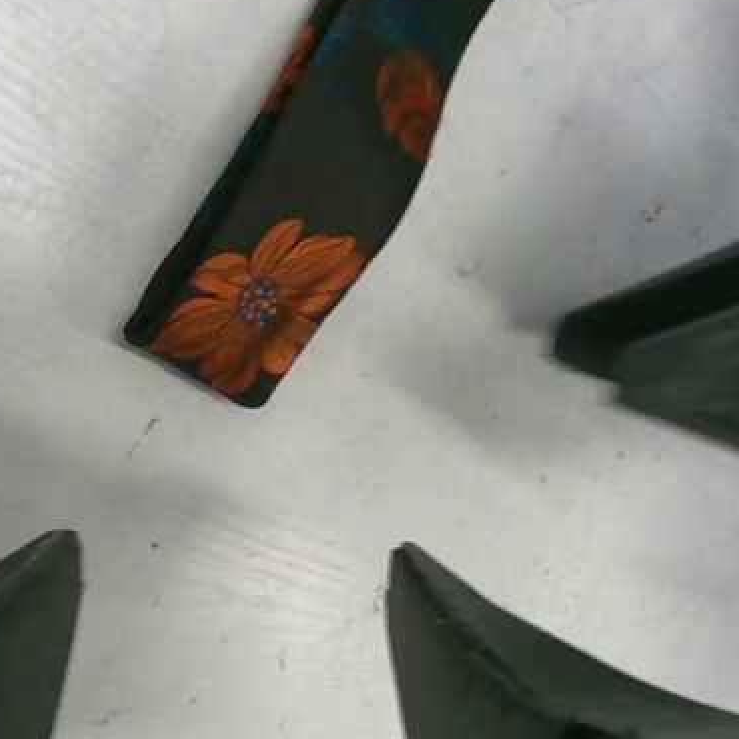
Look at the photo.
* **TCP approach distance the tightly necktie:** 6 centimetres
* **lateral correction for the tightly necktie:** right
